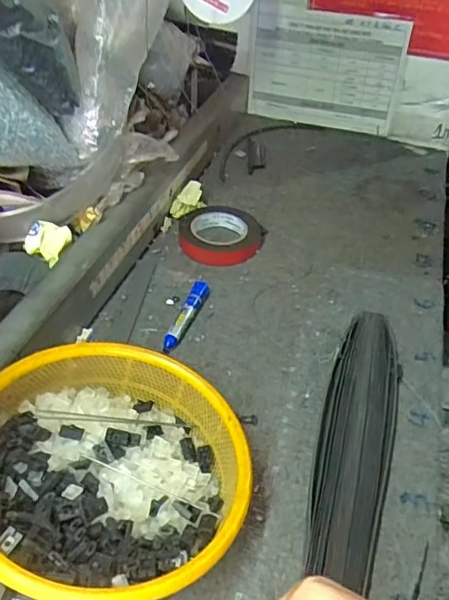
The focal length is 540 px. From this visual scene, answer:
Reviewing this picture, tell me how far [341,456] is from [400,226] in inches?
19.47

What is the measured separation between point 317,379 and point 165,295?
238 millimetres

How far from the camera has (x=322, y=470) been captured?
0.528 metres

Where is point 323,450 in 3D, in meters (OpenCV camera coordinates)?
(0.101, 0.153, 0.547)

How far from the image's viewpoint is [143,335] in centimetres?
67.4

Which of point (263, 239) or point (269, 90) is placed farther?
point (269, 90)

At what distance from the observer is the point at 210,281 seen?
2.496 ft

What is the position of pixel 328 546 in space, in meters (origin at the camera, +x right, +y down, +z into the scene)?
(0.089, 0.211, 0.459)

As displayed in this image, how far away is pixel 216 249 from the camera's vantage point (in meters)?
0.791

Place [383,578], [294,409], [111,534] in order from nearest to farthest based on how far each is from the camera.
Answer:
[111,534] → [383,578] → [294,409]

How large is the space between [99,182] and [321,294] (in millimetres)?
335

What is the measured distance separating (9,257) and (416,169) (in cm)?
79.0

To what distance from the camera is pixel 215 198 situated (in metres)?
0.978

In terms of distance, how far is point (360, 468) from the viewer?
0.525 m

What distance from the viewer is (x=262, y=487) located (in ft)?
1.683

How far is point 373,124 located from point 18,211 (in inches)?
33.01

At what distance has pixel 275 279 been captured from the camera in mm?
769

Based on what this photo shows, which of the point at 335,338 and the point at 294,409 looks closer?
the point at 294,409

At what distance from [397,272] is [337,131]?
1.771 ft

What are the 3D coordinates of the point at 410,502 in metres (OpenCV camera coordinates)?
(0.177, 0.192, 0.510)

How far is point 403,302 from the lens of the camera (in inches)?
28.72

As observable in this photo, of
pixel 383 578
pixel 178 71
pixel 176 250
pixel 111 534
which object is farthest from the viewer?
pixel 178 71

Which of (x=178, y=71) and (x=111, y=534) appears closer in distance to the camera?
(x=111, y=534)
